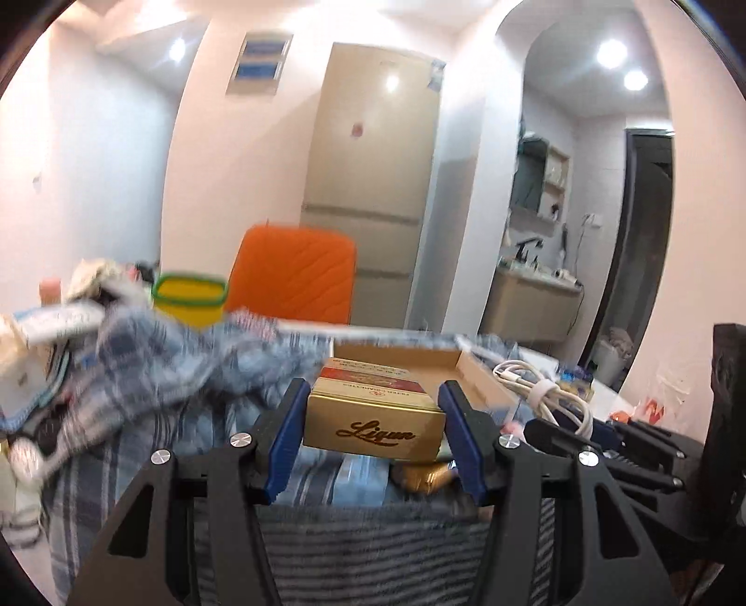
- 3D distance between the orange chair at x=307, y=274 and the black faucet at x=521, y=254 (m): 1.684
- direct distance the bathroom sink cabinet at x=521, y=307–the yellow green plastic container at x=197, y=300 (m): 1.621
